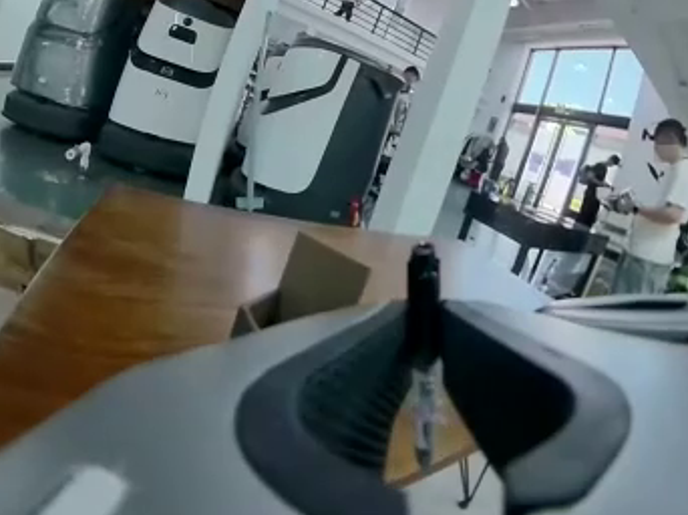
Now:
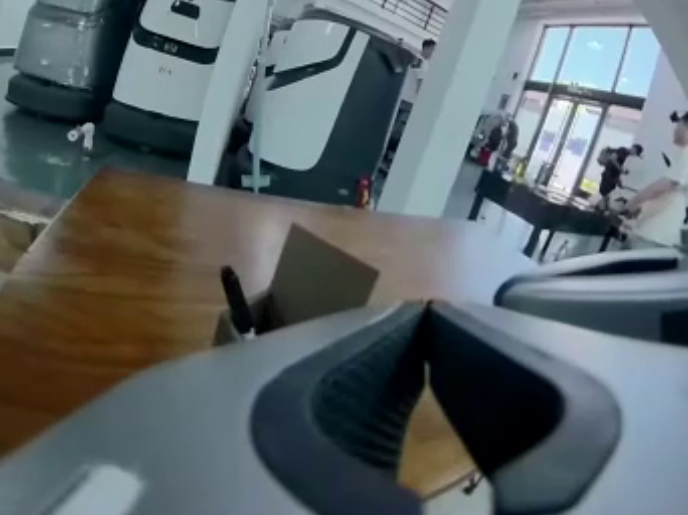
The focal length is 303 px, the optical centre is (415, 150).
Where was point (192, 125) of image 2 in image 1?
[188, 147]
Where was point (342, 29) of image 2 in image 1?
[334, 56]
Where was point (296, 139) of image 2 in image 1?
[289, 163]
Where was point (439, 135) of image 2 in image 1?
[427, 158]
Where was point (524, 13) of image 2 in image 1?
[509, 37]
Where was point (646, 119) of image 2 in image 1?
[632, 138]
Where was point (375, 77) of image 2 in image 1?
[365, 102]
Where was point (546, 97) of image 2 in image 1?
[534, 119]
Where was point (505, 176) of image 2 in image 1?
[492, 196]
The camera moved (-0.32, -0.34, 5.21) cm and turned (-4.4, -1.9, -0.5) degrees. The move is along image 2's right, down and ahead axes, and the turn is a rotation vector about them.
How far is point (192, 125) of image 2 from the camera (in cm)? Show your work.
Match in image 1: (188, 147)
Lens distortion: too large to triangulate
Estimated depth ~ 152.4 cm
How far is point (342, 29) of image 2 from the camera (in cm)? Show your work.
Match in image 1: (334, 56)
Lens distortion: too large to triangulate
Estimated depth ~ 140.6 cm
